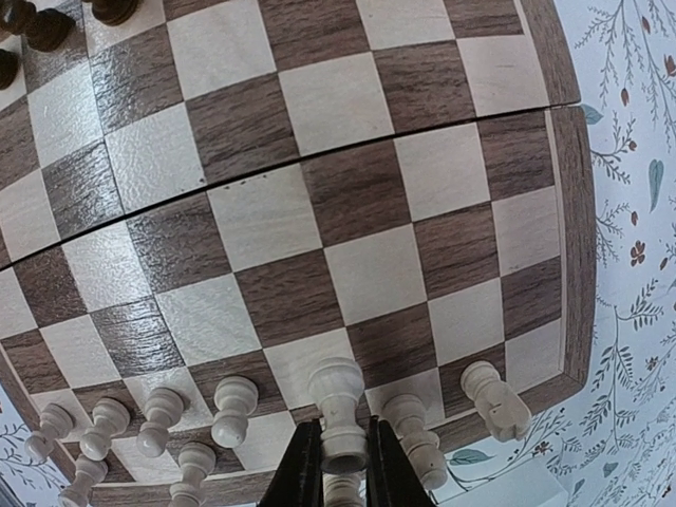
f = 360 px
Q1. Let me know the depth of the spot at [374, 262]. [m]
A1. 0.119

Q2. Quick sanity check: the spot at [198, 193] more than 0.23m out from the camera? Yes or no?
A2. No

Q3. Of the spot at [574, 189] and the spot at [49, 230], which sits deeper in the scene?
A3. spot at [574, 189]

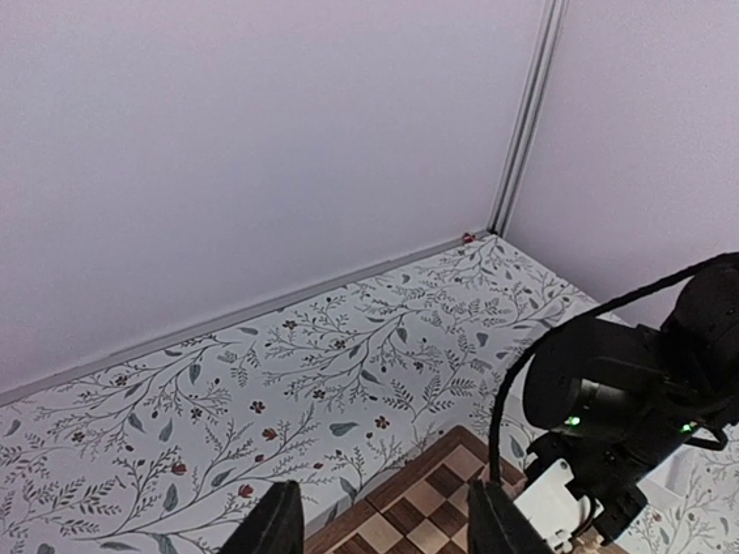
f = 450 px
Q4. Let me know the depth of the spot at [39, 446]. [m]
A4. 0.377

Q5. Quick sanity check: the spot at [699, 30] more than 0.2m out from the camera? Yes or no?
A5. Yes

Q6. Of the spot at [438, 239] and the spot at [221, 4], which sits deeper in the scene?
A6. spot at [438, 239]

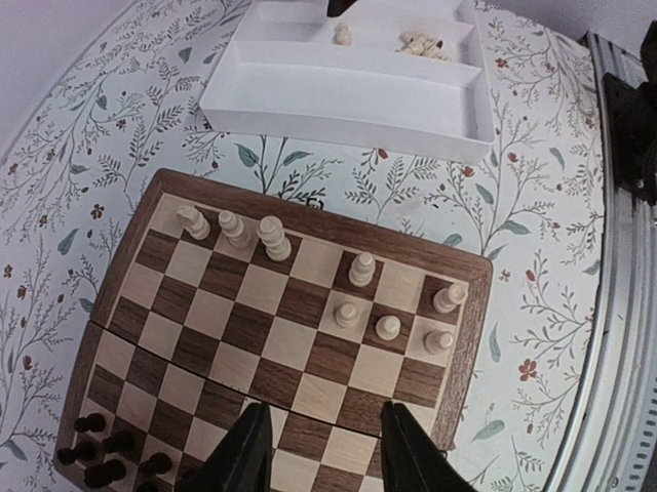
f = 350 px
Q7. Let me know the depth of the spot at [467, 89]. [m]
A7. 0.328

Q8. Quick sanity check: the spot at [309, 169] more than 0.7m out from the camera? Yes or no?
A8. No

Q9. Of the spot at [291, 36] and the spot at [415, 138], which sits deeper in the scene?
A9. spot at [291, 36]

